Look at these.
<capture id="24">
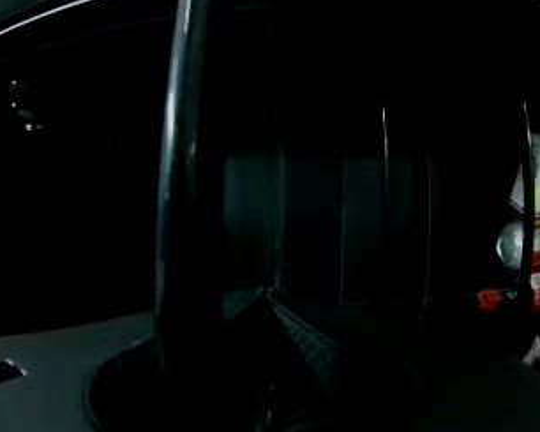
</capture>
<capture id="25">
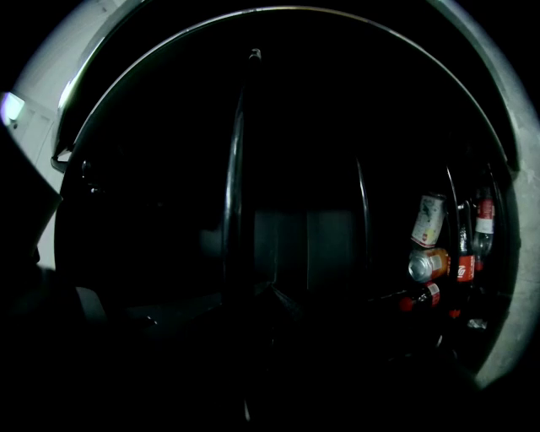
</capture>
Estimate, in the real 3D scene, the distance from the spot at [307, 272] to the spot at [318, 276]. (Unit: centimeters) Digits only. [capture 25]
2.6
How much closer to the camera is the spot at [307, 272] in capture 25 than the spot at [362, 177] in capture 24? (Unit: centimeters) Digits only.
14.6
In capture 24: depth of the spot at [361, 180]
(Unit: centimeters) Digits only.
40.5
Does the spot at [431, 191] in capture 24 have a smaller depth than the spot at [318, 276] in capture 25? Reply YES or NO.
NO
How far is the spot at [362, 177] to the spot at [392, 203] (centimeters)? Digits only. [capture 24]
6.4
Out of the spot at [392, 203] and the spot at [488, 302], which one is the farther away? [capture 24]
spot at [392, 203]
